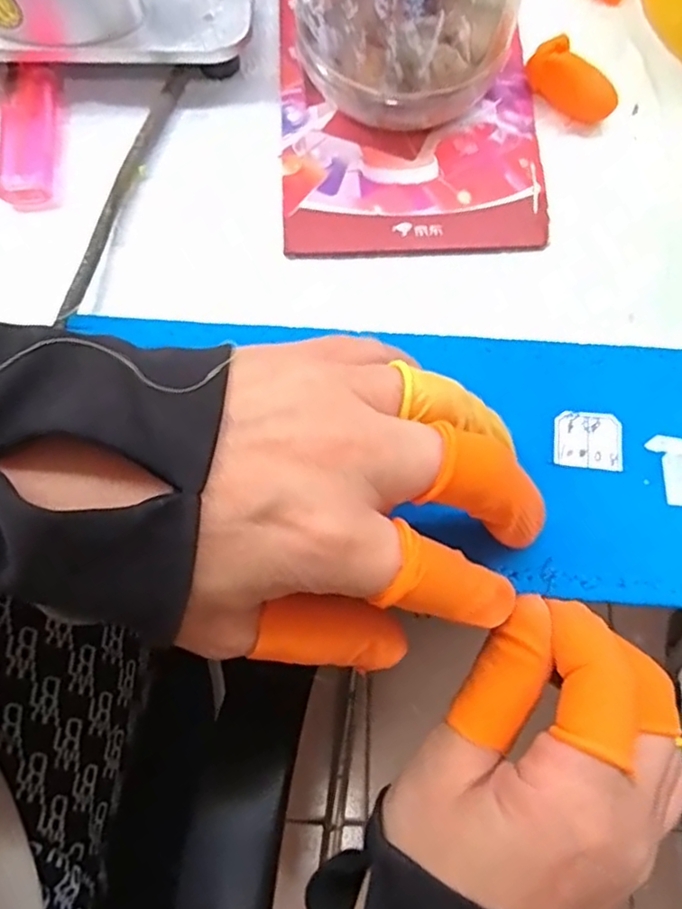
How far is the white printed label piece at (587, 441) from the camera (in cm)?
20.7
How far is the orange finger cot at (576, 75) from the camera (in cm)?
24.6
